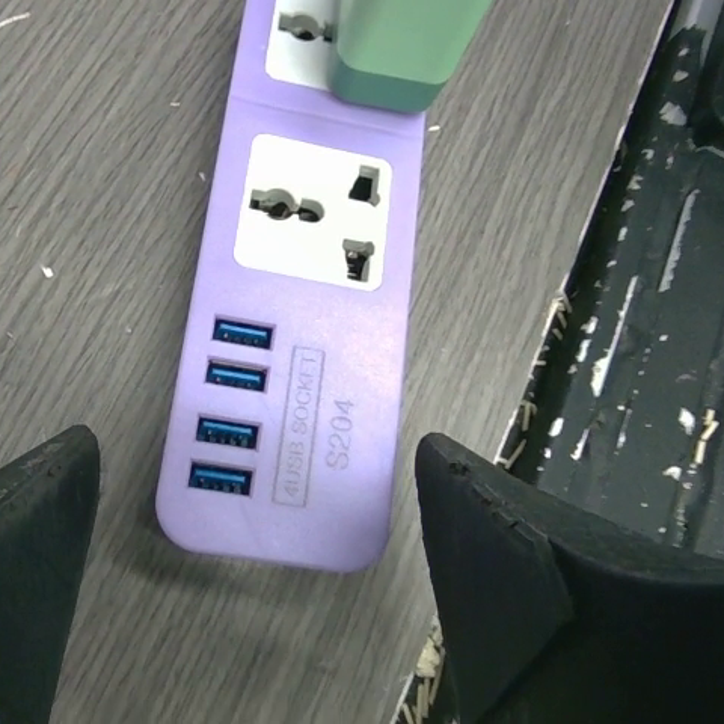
To keep a tool well away from the purple socket strip, on which side of the green plug should it wait, left or right in the image?
right
If I tell a helper to swap the green plug with the purple socket strip, in which direction would they carry the green plug across the image, left or right?
left
